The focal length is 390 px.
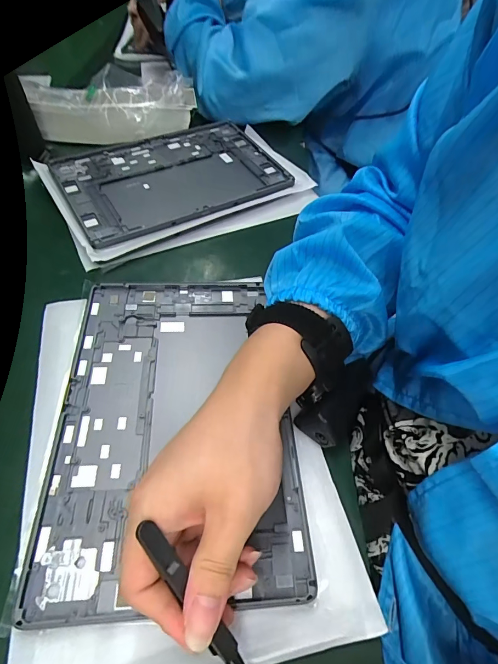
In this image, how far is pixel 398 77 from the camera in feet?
1.932

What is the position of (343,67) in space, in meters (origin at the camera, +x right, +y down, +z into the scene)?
(0.142, -0.398, 0.580)

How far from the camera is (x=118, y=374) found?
0.310m

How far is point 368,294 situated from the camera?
25.9 centimetres

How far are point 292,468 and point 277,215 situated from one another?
0.301 metres

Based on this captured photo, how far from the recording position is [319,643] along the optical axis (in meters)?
0.211

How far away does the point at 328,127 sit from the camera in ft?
2.247

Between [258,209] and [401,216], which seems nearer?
[401,216]

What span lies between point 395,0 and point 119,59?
53.5 cm

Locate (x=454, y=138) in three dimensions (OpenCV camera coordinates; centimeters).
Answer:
(10.0, -9.4, 18.8)

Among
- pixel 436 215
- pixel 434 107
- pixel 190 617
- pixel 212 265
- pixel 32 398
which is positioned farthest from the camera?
pixel 212 265

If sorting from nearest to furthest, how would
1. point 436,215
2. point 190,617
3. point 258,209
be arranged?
point 190,617 → point 436,215 → point 258,209

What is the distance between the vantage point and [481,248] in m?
0.186

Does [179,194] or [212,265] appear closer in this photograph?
[212,265]

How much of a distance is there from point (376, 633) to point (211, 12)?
789 millimetres

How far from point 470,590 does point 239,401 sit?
16.4 cm

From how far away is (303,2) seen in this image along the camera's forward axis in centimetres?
50.6

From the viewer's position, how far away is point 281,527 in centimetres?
24.7

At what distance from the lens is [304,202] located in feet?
1.564

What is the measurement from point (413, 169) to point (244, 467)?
0.234 meters

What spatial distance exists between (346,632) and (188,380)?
7.48 inches

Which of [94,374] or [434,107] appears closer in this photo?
[434,107]

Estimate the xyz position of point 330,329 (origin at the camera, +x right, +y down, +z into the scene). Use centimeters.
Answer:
(5.3, -0.1, 25.3)
